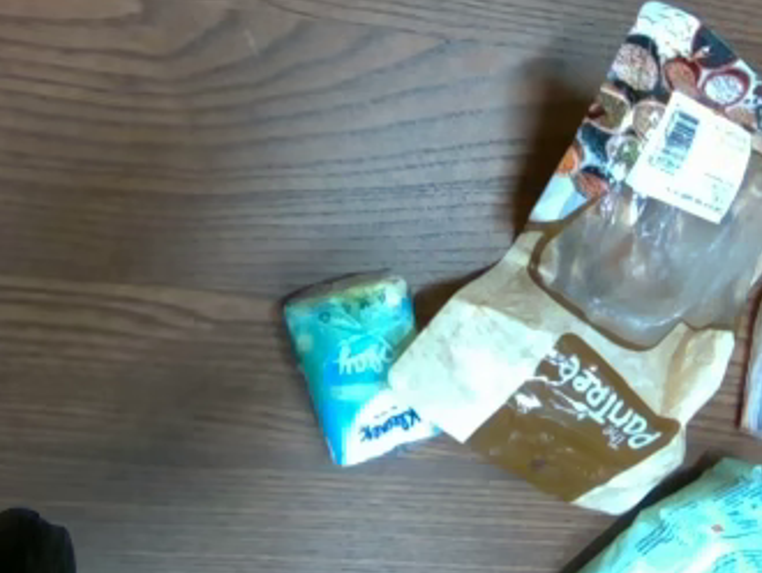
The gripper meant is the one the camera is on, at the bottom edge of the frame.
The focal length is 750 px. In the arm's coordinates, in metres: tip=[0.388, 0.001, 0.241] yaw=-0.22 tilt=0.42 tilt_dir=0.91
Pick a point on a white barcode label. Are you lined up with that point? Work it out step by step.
White barcode label: pixel (684, 174)
Spot straight below the gripper: (315, 333)
Offset right in the picture ≈ 0.143 m
Offset up in the picture ≈ 0.066 m
Picture right, in the arm's axes = (cos(yaw), sin(yaw)) = (cos(-0.22), sin(-0.22)) = (0.976, -0.218)
Picture up, in the arm's axes = (-sin(yaw), cos(yaw)) = (0.218, 0.976)
Move = offset right × picture right + offset up × picture up = 0.143 × (0.976, -0.218) + 0.066 × (0.218, 0.976) = (0.154, 0.033) m
Goal = tip + move = (0.388, 0.001) + (0.154, 0.033) = (0.542, 0.034) m
Length of the move = √(0.154² + 0.033²) = 0.157 m
Lined up (within 0.02 m)? 0.157 ≥ 0.02, so no
